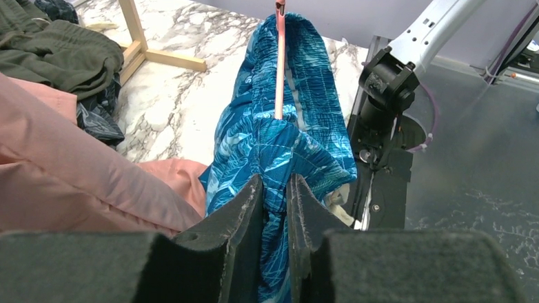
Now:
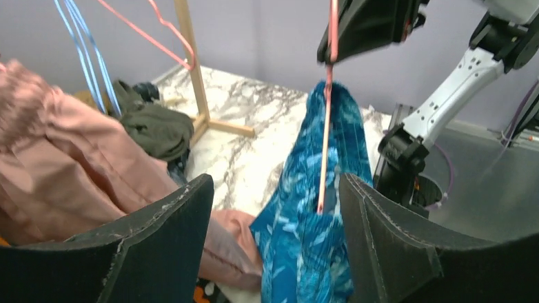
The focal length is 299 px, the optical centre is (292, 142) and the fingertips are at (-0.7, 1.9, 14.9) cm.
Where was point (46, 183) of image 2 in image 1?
out of view
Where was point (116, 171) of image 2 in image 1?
out of view
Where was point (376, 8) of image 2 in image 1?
out of view
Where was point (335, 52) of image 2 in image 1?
out of view
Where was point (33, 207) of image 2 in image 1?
out of view
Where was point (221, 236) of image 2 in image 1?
[152, 192]
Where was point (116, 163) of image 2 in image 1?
out of view
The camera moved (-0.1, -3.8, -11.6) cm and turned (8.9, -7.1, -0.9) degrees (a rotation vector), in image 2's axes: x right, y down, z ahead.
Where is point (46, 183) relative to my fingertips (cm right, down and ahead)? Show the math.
Same point in image 1: out of view, so can't triangulate
Depth: about 25.5 cm
Right of the camera: about -21.3 cm
Down from the camera: about 3.5 cm
Offset = (right, down, depth) - fingertips = (-21.3, 3.5, 25.5) - (-0.7, 1.9, 14.9) = (-20.6, 1.6, 10.6) cm
If I closed now, would that point be between the fingertips? no
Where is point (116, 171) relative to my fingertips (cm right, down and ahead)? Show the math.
Same point in image 1: out of view, so can't triangulate
Depth: about 25.2 cm
Right of the camera: about -15.0 cm
Down from the camera: about 2.4 cm
Offset = (right, down, depth) - fingertips = (-15.0, 2.4, 25.2) - (-0.7, 1.9, 14.9) = (-14.3, 0.5, 10.3) cm
If I closed now, would that point be between the fingertips? no
